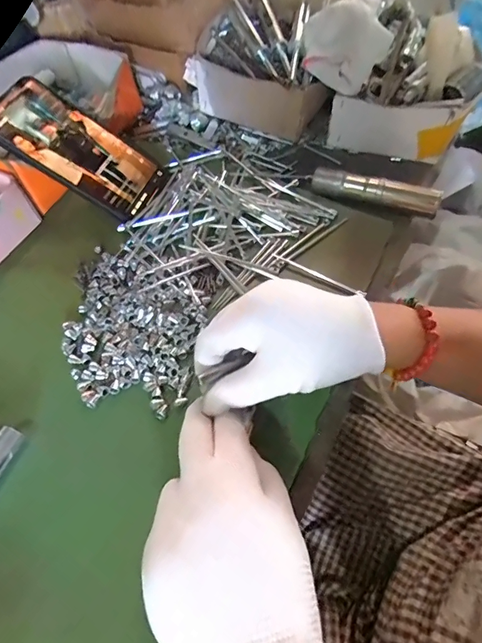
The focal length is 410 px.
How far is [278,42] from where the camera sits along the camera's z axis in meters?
0.409

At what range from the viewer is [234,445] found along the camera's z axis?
252 millimetres

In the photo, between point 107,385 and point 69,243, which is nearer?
point 107,385

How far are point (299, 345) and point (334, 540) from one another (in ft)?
0.871

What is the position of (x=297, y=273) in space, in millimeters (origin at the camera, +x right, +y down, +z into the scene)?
(51, -44, 361)

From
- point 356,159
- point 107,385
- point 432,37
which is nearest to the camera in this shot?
point 107,385

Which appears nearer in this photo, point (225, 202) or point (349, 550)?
point (225, 202)

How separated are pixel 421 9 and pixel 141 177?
0.736 meters

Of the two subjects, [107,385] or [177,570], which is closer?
[177,570]

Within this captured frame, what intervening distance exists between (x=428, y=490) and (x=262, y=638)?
0.257m

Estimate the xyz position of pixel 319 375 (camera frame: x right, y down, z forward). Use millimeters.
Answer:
(50, 33, 258)

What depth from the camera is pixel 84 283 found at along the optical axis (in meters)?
0.365

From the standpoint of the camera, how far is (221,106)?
435 millimetres

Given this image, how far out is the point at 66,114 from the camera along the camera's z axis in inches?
14.76

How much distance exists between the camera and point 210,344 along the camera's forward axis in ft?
0.874

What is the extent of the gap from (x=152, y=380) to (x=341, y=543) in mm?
257

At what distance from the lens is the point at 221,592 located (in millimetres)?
205

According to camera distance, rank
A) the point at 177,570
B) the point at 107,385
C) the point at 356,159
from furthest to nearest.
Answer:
1. the point at 356,159
2. the point at 107,385
3. the point at 177,570

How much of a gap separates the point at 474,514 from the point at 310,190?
12.94 inches

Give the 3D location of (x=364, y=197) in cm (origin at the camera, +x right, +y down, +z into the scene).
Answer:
(12.0, -12.1, 38.7)

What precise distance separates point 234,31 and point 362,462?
18.63 inches

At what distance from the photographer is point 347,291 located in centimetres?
35.1

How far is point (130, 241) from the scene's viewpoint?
0.381 m
